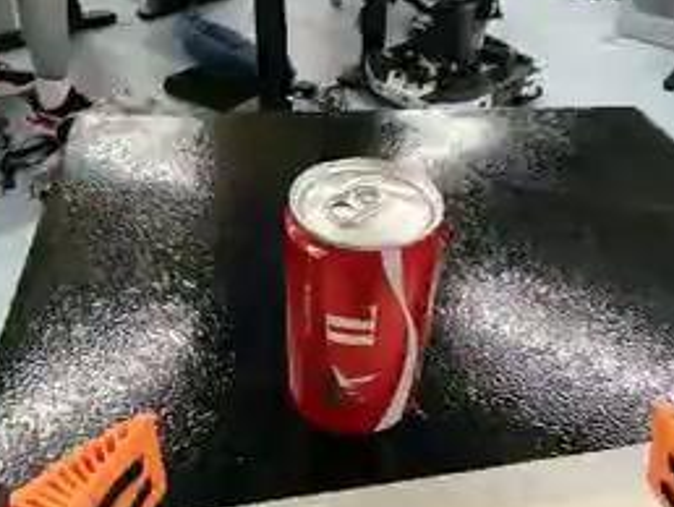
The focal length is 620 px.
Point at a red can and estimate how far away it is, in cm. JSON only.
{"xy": [361, 223], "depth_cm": 21.4}
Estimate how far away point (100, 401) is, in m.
0.26
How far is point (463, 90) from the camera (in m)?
2.29
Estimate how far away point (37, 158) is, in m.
1.85
